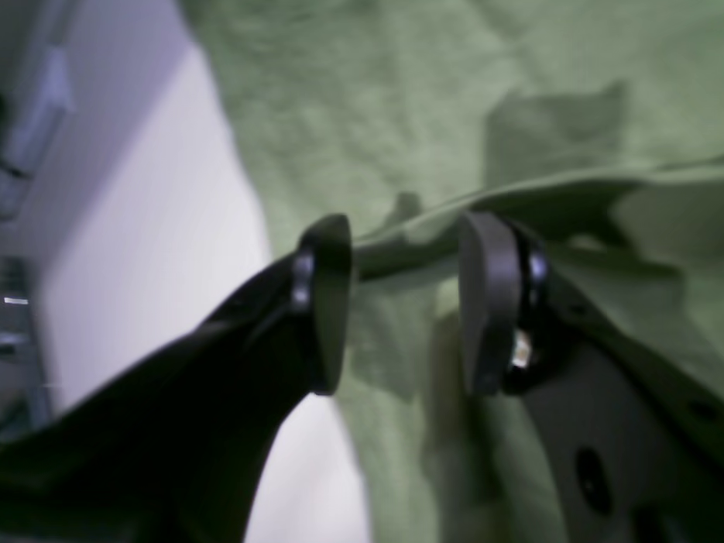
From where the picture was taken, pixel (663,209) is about 0.109 meters away.
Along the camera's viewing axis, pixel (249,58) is 0.228 meters out.
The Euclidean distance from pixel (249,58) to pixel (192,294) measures 0.142 meters.
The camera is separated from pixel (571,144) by 0.132 meters.
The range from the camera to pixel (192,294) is 0.277 meters.
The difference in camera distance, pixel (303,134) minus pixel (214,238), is -0.053 meters.
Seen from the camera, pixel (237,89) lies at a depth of 0.235 meters.
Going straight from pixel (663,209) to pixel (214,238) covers 0.226 meters.
